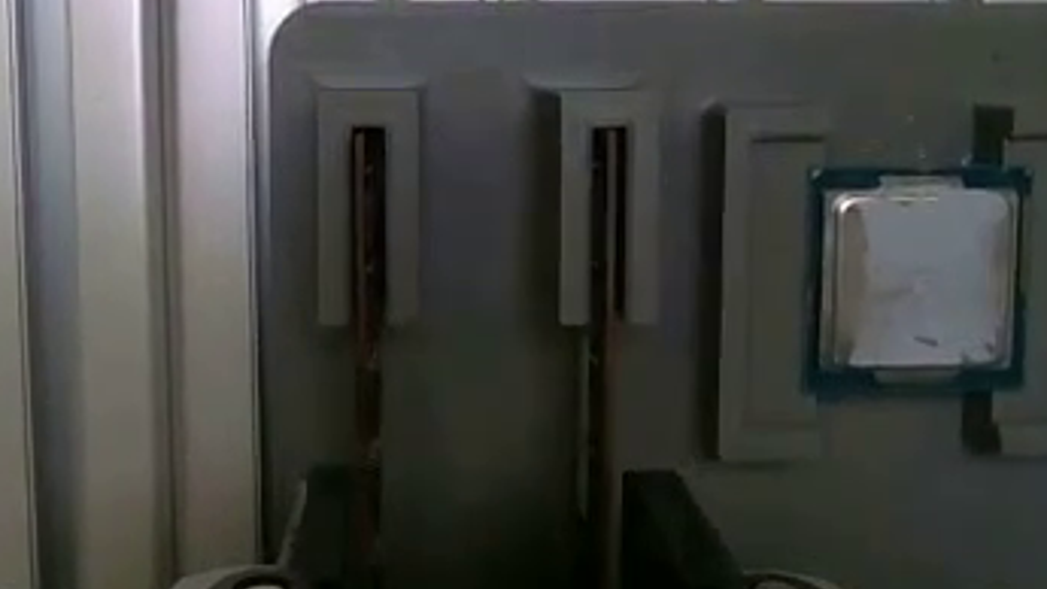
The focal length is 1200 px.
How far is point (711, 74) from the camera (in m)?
0.197
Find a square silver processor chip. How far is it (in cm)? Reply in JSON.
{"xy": [921, 247], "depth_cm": 19.0}
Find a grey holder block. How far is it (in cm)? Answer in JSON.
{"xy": [763, 420], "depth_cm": 19.6}
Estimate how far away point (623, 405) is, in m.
0.202
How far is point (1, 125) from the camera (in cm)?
20.4
